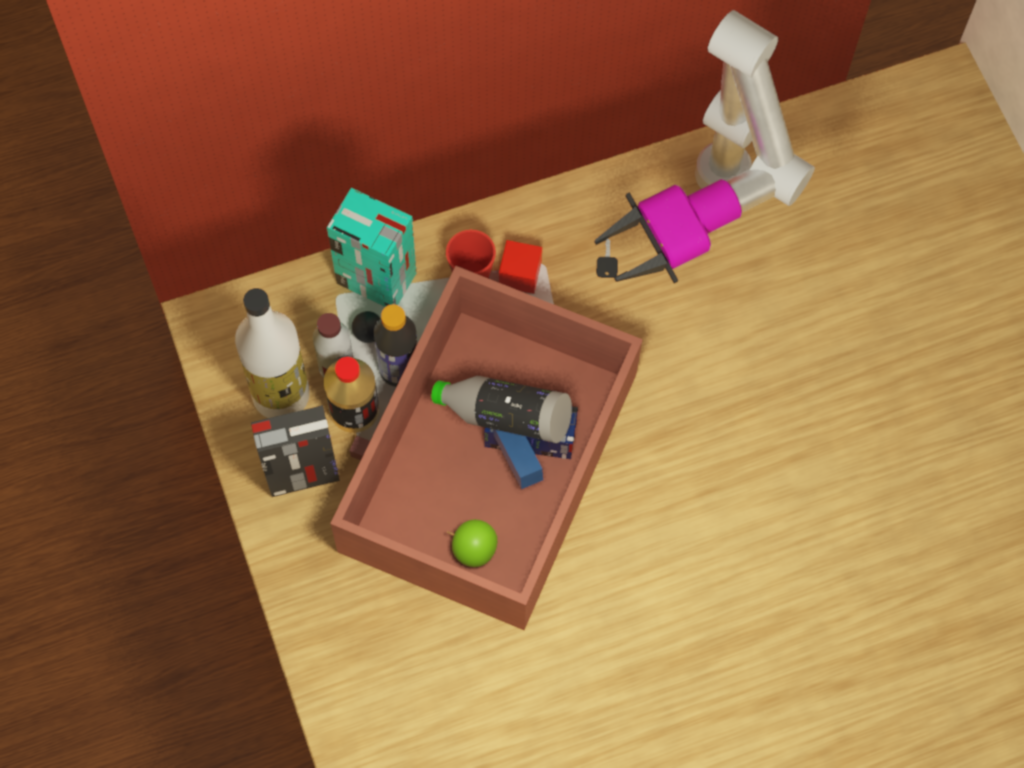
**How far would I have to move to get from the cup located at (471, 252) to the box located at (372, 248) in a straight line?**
roughly 0.7ft

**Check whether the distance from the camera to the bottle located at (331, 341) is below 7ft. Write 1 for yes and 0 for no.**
0

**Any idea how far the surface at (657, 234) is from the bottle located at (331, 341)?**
roughly 1.4ft

